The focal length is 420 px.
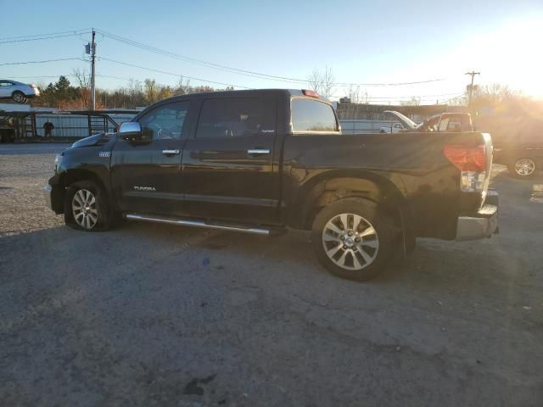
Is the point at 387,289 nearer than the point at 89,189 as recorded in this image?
Yes

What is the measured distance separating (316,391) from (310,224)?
2.24 m

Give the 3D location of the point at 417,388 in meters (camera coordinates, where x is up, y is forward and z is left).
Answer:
(-1.10, 2.49, -0.86)

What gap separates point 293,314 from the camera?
11.4 ft

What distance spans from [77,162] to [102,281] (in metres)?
2.43

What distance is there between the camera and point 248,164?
182 inches

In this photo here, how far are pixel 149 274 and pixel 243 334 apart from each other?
1607mm

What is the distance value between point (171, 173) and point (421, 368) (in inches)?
142

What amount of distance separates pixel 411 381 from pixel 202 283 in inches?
86.1

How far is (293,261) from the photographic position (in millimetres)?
4836

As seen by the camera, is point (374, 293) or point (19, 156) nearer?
point (374, 293)

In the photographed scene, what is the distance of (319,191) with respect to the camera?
4312 mm

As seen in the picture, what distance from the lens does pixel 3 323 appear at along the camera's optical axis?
3.22m

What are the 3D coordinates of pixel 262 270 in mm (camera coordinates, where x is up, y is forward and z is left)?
(-725, 4508, 96)

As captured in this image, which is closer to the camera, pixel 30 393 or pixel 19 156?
pixel 30 393

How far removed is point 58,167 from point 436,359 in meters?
5.46

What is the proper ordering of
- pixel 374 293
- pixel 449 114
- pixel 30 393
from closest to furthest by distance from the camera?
pixel 30 393 → pixel 374 293 → pixel 449 114

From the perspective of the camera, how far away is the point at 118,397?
7.85 ft

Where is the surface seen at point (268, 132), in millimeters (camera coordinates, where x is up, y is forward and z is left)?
(777, 4602, 33)

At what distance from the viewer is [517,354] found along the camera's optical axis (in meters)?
2.87

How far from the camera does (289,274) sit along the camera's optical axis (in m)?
4.42

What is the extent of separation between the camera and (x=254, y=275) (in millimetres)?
4367

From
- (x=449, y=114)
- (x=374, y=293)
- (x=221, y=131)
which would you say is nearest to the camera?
(x=374, y=293)
